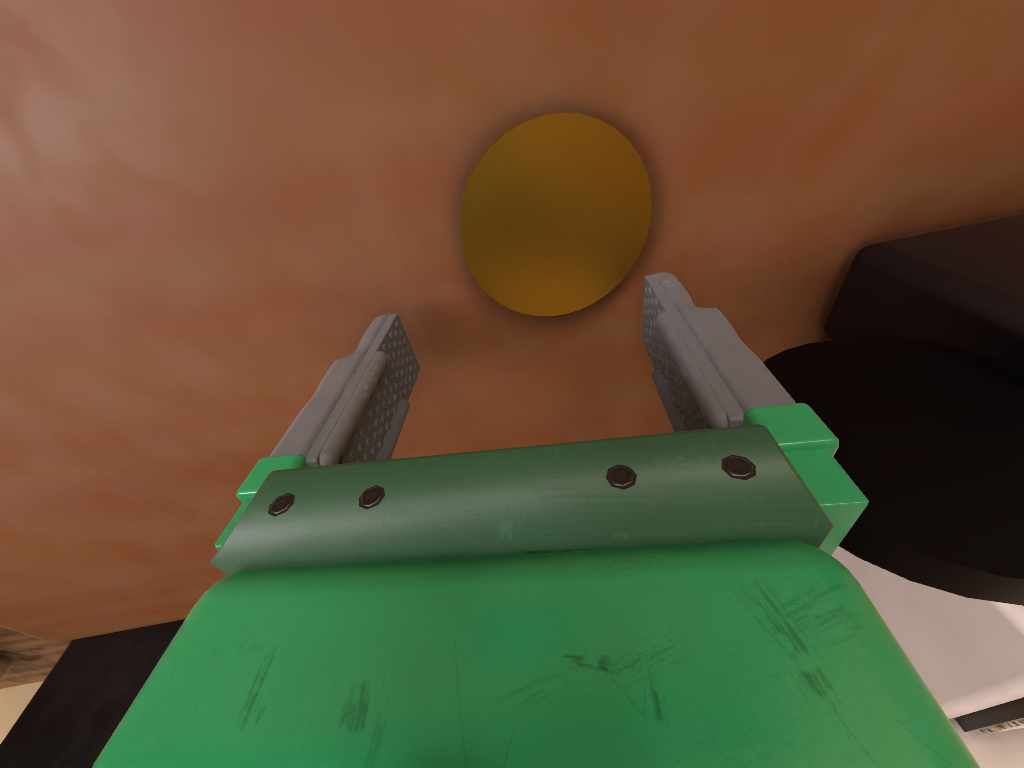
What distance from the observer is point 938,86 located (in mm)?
131

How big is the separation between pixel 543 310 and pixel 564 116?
2.68 inches

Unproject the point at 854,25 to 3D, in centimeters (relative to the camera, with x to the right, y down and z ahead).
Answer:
(10.8, -11.3, 11.8)

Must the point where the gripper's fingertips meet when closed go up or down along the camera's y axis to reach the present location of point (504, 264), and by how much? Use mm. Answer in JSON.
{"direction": "up", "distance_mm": 23}

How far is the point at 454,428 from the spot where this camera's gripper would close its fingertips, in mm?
86

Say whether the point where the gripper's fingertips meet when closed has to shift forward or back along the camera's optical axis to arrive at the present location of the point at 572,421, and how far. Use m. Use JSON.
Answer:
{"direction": "forward", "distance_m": 0.067}

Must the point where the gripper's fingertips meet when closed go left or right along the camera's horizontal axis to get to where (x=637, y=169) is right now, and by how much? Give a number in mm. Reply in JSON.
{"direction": "right", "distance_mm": 40}

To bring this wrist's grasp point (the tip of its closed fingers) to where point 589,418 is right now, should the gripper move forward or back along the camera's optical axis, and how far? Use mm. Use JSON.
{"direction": "forward", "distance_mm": 67}

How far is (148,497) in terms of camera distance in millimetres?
221

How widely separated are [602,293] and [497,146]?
69mm

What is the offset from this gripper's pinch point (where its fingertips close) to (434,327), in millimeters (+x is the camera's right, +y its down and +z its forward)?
(-39, -2, 18)

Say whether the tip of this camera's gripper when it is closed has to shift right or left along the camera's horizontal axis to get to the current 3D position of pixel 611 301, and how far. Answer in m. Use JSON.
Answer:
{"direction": "right", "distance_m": 0.042}

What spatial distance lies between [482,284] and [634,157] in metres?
0.069

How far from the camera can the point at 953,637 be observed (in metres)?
0.486

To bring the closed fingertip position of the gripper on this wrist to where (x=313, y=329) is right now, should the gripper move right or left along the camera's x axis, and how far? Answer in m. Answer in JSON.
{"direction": "left", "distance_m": 0.091}

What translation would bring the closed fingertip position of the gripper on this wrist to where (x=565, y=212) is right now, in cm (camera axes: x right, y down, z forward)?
(1.6, -3.9, -1.5)

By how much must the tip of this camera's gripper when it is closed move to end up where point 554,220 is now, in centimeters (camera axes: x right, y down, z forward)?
(1.2, -3.7, -1.4)

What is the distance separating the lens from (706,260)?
0.163 meters

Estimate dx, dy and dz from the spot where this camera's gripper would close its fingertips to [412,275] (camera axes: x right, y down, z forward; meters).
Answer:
(-0.045, -0.021, 0.002)

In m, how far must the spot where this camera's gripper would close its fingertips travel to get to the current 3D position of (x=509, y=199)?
0.046
